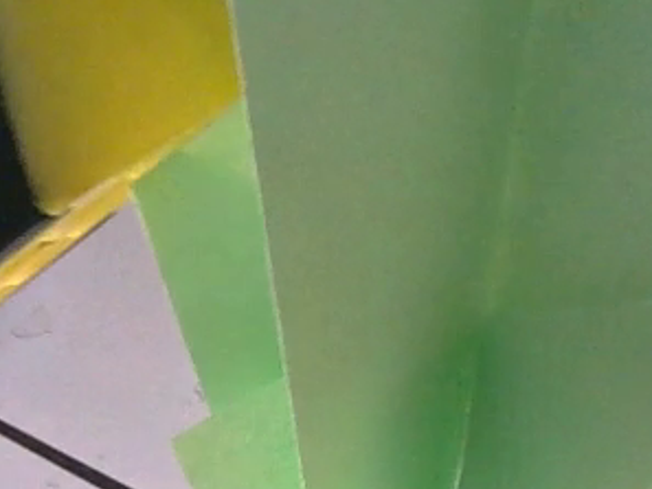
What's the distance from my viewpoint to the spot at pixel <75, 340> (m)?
0.195
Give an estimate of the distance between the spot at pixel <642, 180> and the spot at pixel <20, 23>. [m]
0.081
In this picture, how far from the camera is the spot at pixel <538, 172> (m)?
0.128
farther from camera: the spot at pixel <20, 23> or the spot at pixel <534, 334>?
spot at pixel <534, 334>
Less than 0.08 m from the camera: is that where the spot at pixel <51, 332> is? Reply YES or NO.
NO.
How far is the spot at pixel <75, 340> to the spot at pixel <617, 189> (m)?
0.125
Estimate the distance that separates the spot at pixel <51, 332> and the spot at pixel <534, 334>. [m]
0.120
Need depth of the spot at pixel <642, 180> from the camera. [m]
0.120
